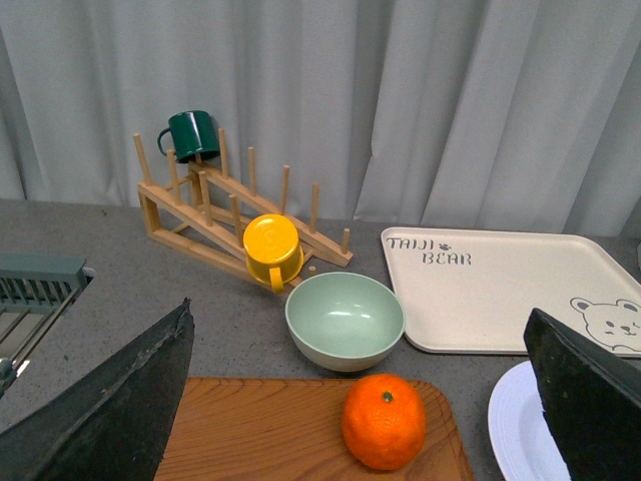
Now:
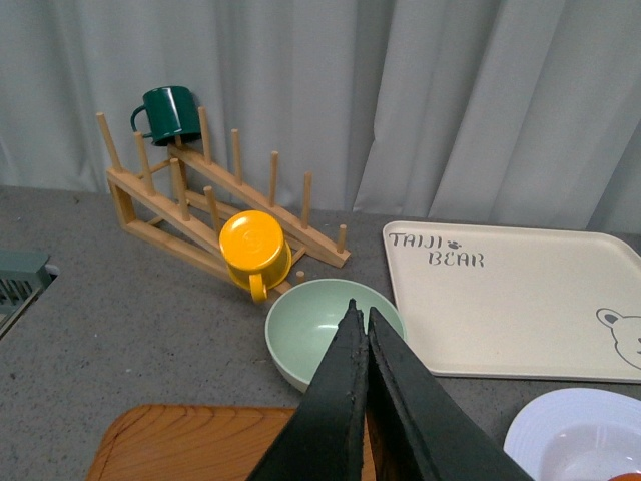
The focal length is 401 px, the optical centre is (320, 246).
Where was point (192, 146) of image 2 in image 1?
[211, 163]
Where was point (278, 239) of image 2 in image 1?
[294, 238]
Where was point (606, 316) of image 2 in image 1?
[578, 303]
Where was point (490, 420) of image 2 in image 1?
[479, 388]
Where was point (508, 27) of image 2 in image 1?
[483, 58]
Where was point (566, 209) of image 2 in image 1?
[543, 215]
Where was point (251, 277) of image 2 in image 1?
[271, 270]
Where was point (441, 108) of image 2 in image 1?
[429, 127]
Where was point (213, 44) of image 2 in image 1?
[231, 74]
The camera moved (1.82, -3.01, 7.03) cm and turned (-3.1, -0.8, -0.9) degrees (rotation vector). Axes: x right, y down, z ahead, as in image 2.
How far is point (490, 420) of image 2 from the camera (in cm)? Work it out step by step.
Same point in image 1: (479, 388)
Lens distortion: small
Corrected for the turn = (479, 388) rotated by (3.1, 0.8, 0.9) degrees = (481, 367)
Parallax in y = 367 − 420 = -53 px
Pixels from centre = 367 − 246 = 121 px
Depth = (focal length × move down − pixels from centre × move ahead) / parallax = (401 × (-3.01) − 121 × 7.03) / (-53) = (-1207.01 − 850.63) / (-53) = -2057.64 / (-53) = 38.8 cm
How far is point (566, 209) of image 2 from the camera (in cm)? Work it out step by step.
Same point in image 1: (543, 215)
Lens distortion: small
Corrected for the turn = (543, 215) rotated by (3.1, 0.8, 0.9) degrees = (552, 196)
Parallax in x = 552 − 566 = -14 px
Pixels from centre = 552 − 320 = 232 px
Depth = (focal length × move right − pixels from centre × move ahead) / parallax = (401 × 1.82 − 232 × 7.03) / (-14) = (729.82 − 1630.96) / (-14) = -901.14 / (-14) = 64.4 cm
